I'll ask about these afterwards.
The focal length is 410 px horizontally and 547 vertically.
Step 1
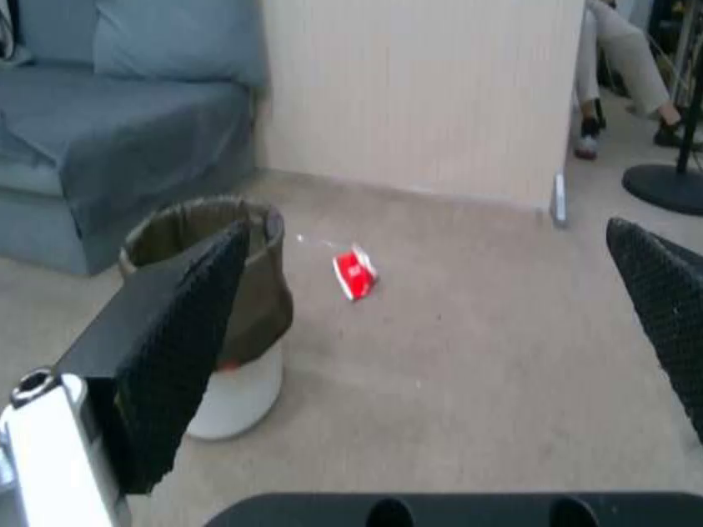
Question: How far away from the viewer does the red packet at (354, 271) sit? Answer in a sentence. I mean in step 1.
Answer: The estimated depth of the red packet at (354, 271) from the camera is 1.080 m.

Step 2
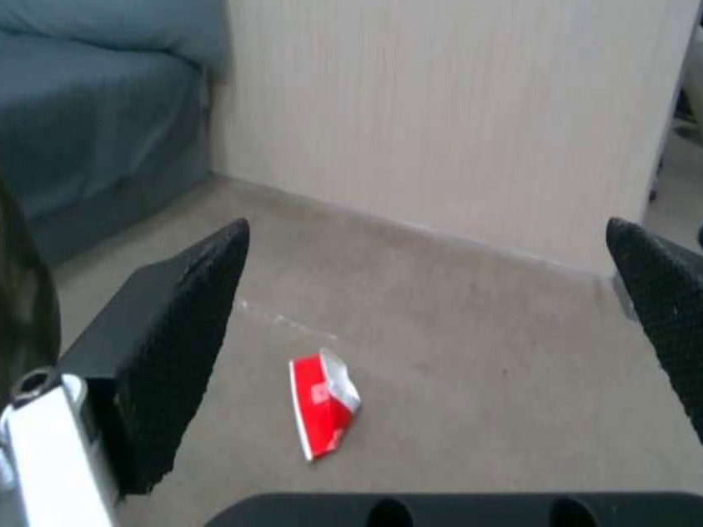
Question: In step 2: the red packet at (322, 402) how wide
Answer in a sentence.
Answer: For the red packet at (322, 402), the width is 0.103 m.

